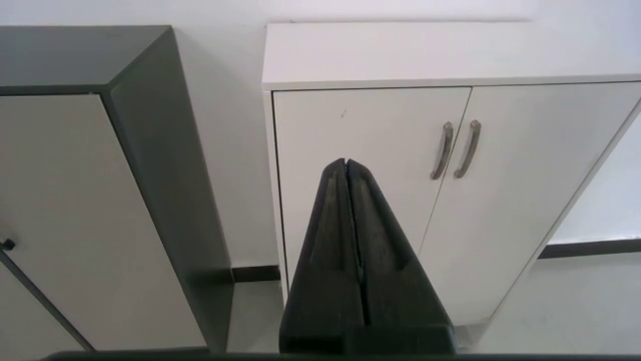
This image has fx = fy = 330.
pixel (616, 151) depth value	835mm
pixel (520, 44) depth value	479mm
viewer distance to pixel (435, 274)	623mm
